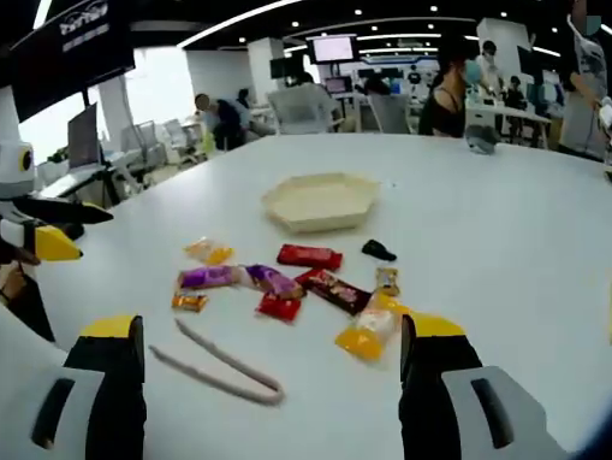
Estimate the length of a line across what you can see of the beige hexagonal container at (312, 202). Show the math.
Physical span ≈ 20.3 cm
Edge pixels: (265, 208), (377, 196)
Apparent span = √((377 − 265)² + (208 − 196)²) = 113 px
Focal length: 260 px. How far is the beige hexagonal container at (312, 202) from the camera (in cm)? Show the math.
Distance from the camera = focal length × physical span ÷ apparent span = 260 × 20.3 ÷ 113 = 46.7 cm
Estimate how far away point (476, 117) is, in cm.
188.7
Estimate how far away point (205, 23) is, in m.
3.91
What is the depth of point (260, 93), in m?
5.90
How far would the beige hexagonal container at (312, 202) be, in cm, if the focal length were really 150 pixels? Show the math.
Distance from the camera = focal length × physical span ÷ apparent span = 150 × 20.3 ÷ 113 = 26.9 cm
